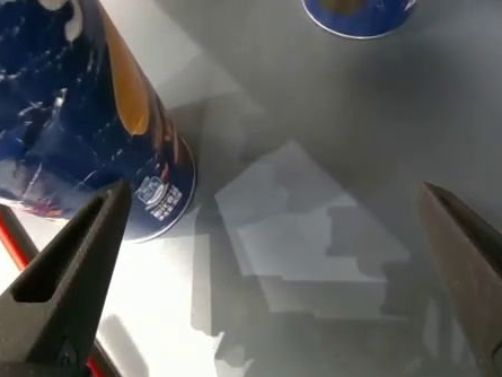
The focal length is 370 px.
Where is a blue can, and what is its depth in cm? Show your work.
Position in the image: (357, 18)
Endpoints: (311, 19), (406, 19)
Apparent span = 406 - 311 = 95 px
Real span: about 5.8 cm
Depth = focal length * real span / apparent span = 370 * 5.8 / 95 = 22.6 cm
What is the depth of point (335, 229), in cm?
19.2
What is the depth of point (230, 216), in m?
0.197
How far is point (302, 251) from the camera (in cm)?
19.0
